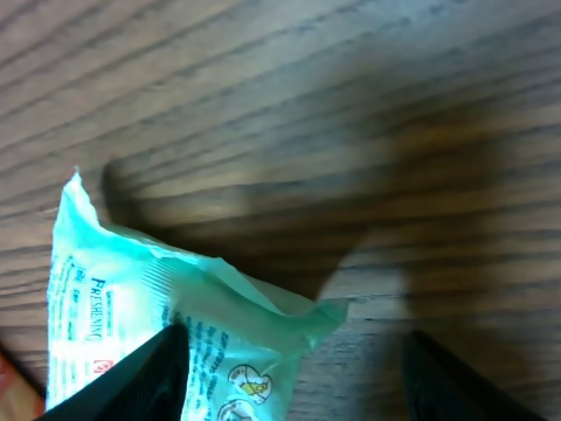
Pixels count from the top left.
depth from camera for the spot at (289,194)
In cm, please. Tell me briefly.

Roughly 10.4 cm from the viewpoint.

is the camera less than 9 cm away from the spot at (233,257)

No.

distance from camera to the spot at (223,94), in cm? Tell me briefly.

About 10.1 cm from the camera.

What's the distance from my viewpoint to the spot at (546,70), in cm? Answer in a sentence.

That's 8.0 cm.

what depth is the spot at (540,222) at
In cm, please. Tell me briefly.

Around 8.9 cm.

distance from camera to the spot at (359,146), in cm? Tell me briefly.

Somewhere near 9.6 cm.

